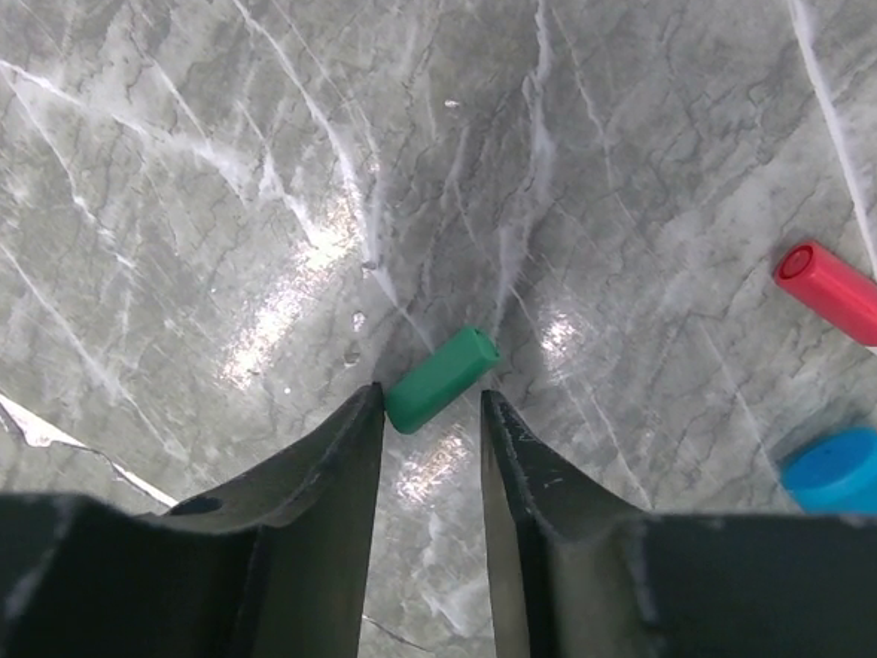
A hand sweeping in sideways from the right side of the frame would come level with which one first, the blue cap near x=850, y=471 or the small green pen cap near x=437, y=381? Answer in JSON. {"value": "the blue cap"}
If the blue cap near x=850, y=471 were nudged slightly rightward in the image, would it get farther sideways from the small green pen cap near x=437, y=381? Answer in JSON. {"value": "yes"}
